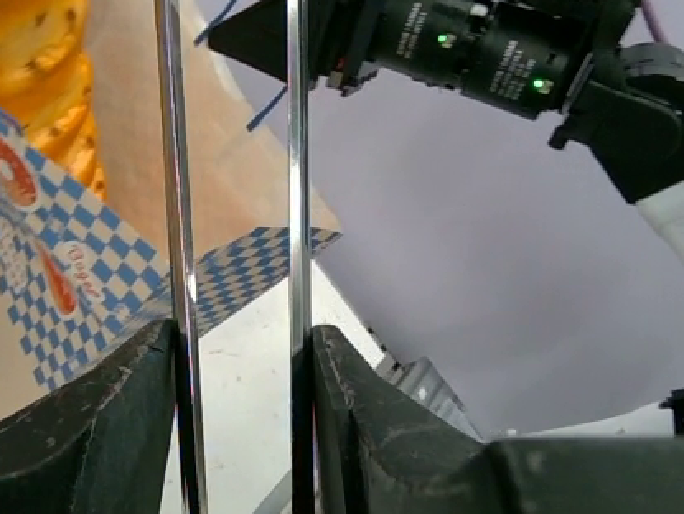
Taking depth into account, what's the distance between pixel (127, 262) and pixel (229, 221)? Close to 14.7 centimetres.
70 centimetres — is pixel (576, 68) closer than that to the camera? Yes
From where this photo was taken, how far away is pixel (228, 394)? That's 64.8 centimetres.
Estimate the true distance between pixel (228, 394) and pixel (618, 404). Close to 47.1 centimetres.
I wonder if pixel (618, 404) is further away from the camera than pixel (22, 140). Yes
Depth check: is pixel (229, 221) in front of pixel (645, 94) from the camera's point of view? No
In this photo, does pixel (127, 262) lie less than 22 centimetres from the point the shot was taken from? No
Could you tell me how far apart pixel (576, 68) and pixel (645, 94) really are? It comes to 3.7 centimetres.
